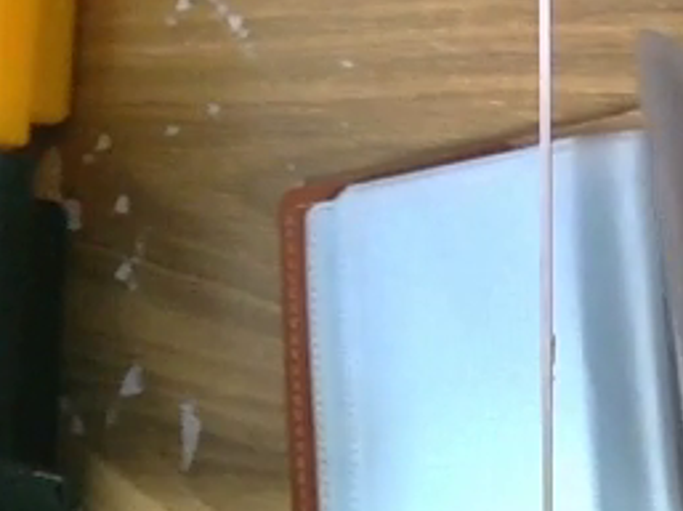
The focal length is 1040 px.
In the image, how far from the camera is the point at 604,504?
14.9 cm

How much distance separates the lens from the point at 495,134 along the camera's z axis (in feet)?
0.592

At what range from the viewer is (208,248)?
237mm

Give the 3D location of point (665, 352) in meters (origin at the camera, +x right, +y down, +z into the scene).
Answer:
(0.046, 0.014, 0.143)

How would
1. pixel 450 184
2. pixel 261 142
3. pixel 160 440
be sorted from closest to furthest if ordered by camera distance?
pixel 450 184
pixel 261 142
pixel 160 440

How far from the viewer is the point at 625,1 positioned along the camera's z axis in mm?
162

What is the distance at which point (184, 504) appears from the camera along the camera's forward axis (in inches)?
9.42

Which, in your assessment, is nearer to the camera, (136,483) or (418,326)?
(418,326)

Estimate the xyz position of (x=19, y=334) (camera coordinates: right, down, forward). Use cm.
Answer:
(-7.0, 1.8, 25.0)

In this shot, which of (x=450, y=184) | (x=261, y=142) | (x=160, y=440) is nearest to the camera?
(x=450, y=184)

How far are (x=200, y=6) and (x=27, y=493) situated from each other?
11.0cm

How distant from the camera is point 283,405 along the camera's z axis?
218 mm

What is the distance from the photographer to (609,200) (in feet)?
0.492

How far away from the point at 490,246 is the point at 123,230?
121 mm

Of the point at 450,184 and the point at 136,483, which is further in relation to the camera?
the point at 136,483

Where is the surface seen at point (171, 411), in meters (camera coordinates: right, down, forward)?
(-0.037, 0.035, 0.245)

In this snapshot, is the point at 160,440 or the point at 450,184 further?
the point at 160,440

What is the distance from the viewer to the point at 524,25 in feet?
0.580

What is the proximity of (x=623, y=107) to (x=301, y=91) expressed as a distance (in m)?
0.077

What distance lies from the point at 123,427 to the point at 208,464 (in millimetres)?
33

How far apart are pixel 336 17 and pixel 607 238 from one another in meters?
0.086

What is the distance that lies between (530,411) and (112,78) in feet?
0.502

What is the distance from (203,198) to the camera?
240 millimetres
